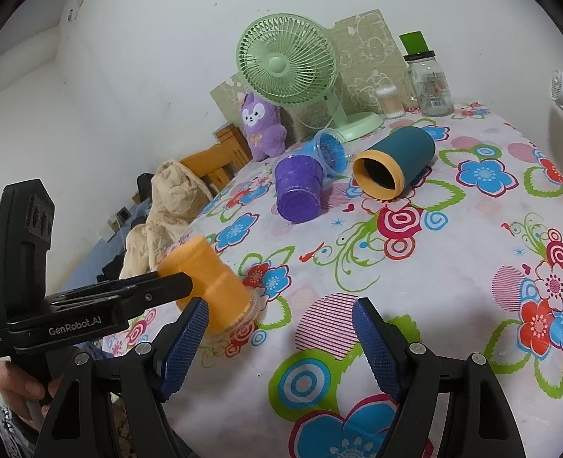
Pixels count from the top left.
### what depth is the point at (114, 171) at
1206 mm.

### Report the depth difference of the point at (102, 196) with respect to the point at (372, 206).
905 mm.

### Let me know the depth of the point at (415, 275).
157 mm.

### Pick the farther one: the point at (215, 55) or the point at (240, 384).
The point at (215, 55).

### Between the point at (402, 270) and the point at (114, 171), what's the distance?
1636 mm.

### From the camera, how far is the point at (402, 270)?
168 mm.

